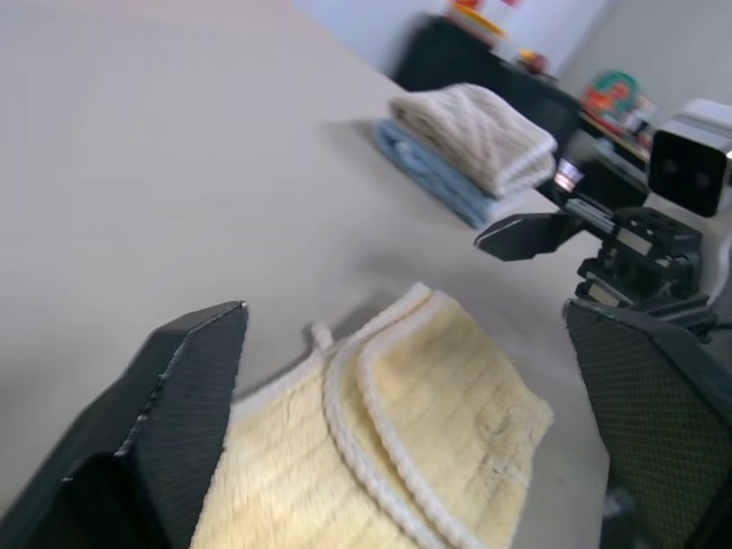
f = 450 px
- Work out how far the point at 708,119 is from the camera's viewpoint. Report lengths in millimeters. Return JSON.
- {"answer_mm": 211}
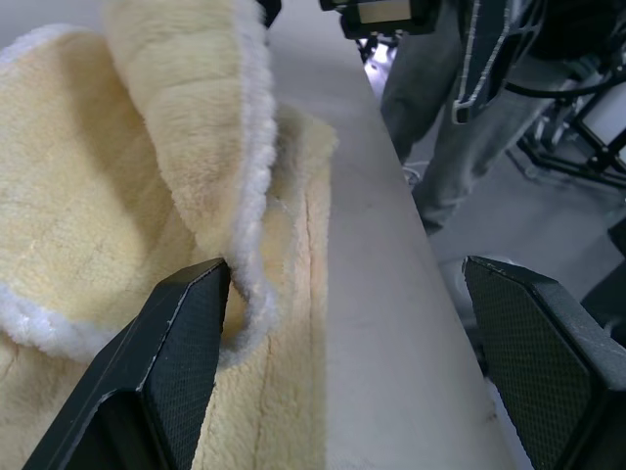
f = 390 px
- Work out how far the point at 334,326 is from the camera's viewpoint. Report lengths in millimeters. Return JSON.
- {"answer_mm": 142}
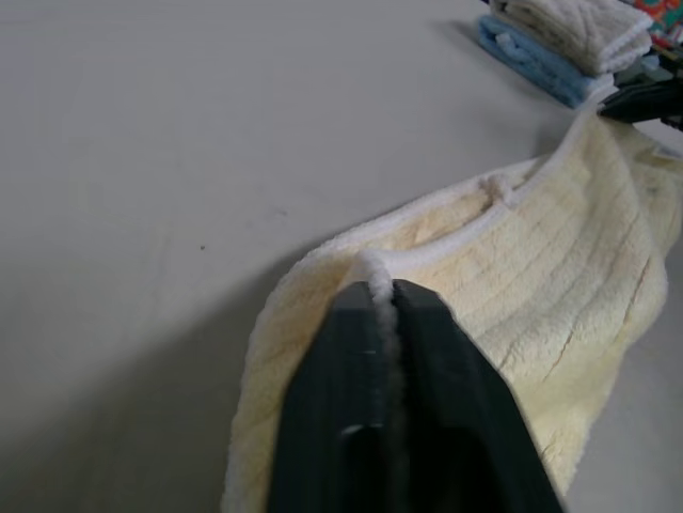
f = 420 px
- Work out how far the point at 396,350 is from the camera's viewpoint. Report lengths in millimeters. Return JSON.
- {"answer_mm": 74}
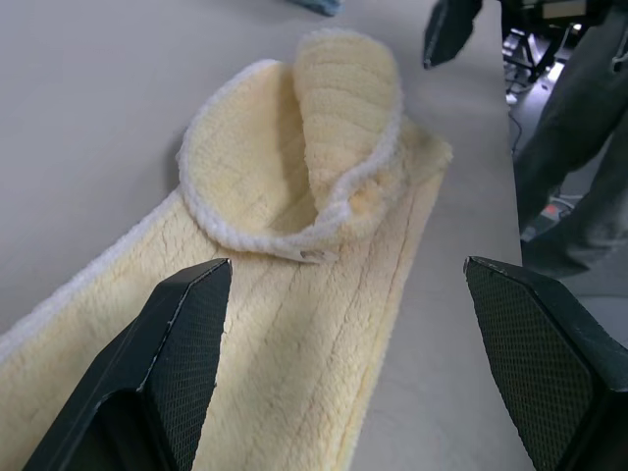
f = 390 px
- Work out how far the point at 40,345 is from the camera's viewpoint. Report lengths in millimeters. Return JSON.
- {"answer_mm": 131}
